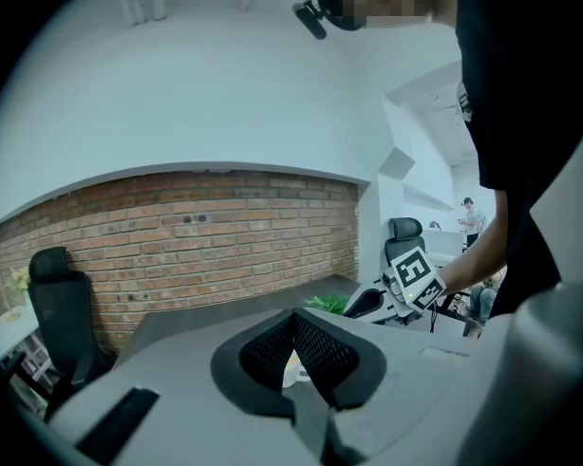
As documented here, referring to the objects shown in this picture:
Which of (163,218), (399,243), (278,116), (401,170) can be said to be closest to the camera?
(163,218)

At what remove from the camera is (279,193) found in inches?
31.02

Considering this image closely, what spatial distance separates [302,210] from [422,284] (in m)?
0.740

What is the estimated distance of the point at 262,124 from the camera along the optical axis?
58.1cm

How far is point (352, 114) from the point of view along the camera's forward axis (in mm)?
843

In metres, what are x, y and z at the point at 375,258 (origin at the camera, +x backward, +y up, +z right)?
(-0.965, -0.191, 0.625)

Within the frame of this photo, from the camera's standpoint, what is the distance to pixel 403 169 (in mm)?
927

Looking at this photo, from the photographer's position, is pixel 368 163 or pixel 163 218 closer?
pixel 163 218

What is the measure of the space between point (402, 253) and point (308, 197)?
0.757 m

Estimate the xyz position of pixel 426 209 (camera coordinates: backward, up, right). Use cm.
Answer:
(-172.4, 38.1, 211.9)

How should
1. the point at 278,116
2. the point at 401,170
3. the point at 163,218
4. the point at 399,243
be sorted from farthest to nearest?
the point at 401,170 → the point at 399,243 → the point at 278,116 → the point at 163,218

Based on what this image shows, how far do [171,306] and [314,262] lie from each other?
861mm

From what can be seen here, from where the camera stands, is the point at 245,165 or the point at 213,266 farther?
the point at 213,266

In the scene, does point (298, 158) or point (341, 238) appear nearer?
point (298, 158)

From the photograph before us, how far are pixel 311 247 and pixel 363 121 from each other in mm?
1040

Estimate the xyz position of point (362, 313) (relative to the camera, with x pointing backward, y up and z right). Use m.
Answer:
(-0.235, -0.155, 0.135)

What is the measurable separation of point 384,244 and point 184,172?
1.295 meters

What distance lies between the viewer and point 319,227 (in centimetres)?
91.9

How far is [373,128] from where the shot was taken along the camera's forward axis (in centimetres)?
81.2

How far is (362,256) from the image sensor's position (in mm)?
1076

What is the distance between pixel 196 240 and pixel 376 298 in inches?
29.06

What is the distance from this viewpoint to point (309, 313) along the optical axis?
9.7 cm

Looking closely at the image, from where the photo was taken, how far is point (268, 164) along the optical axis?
617mm
